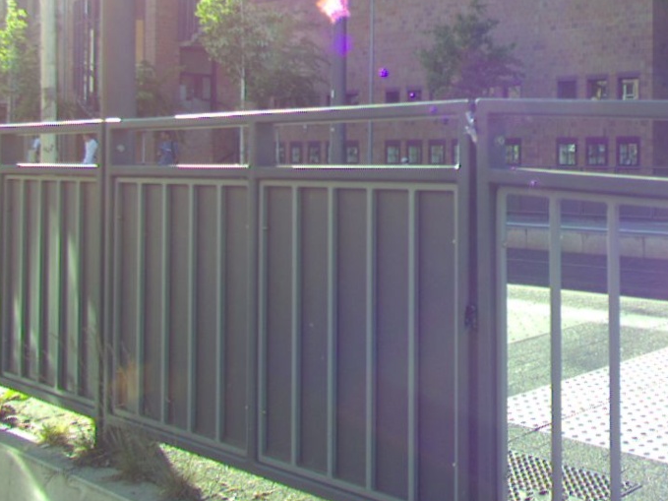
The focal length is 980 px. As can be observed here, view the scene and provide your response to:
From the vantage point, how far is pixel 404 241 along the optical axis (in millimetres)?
16053

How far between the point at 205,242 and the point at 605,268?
709cm

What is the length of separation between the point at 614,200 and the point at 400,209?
514 cm

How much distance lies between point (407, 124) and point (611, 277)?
26.7m

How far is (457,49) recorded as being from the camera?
29.4 meters

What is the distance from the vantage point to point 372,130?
35.0 meters

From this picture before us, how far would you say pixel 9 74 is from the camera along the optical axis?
31.9 metres

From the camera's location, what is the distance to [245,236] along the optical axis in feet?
60.0

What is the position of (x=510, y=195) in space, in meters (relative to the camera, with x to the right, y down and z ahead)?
(3.29, -0.98, 18.00)

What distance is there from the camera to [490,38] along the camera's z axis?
33725 millimetres

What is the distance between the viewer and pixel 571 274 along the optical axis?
11.4 m

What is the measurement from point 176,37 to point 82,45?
219 inches

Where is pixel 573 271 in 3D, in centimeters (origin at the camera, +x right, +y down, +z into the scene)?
(284, 25, 1146)

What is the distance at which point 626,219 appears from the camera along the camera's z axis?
52.7ft

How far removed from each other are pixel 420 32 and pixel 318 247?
74.0 ft

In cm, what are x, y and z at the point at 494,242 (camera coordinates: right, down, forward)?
(243, -11, 1464)

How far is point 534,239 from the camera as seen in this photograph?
1398 centimetres

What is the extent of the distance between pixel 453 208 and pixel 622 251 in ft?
21.0
